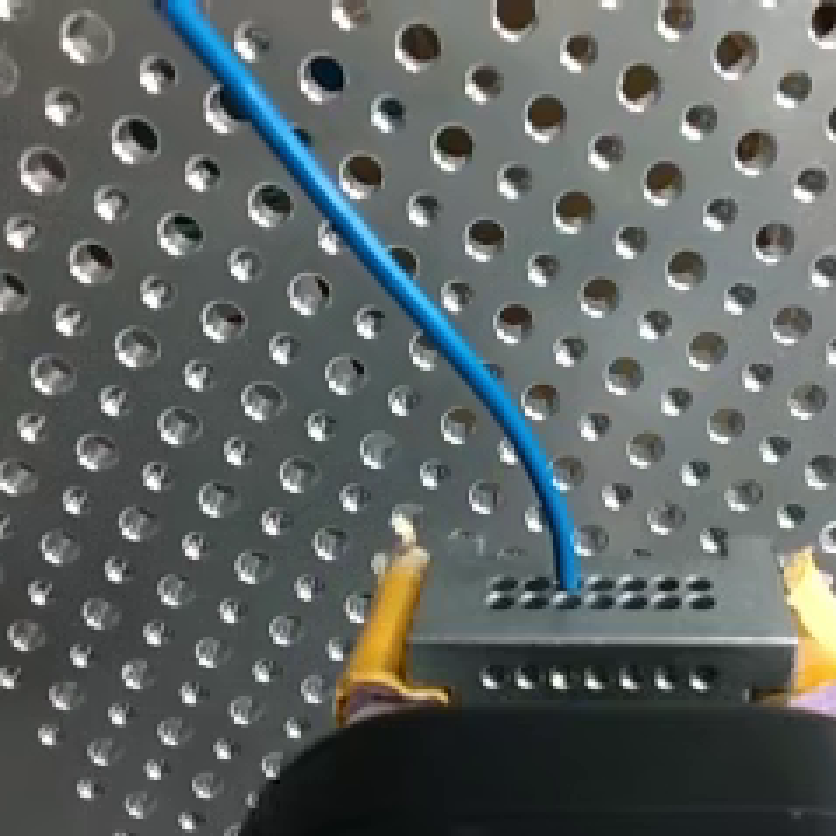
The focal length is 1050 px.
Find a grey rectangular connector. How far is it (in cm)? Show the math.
Pixel: (673, 638)
Endpoints: (417, 620), (792, 620)
Size in pixels = 792 − 417 = 375 px
Physical size ≈ 4.0 cm
Depth = focal length × physical size / size in pixels = 1050 × 4.0 / 375 = 11.2 cm
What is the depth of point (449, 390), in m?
0.243
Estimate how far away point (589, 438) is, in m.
0.251
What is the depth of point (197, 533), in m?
0.255
